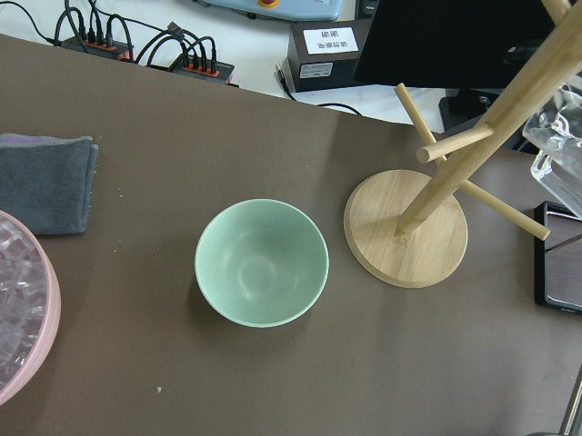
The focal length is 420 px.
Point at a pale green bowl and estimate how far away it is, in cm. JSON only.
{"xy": [261, 261], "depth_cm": 46.8}
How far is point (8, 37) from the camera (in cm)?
57.0
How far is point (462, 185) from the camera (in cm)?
37.9
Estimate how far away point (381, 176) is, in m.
0.52
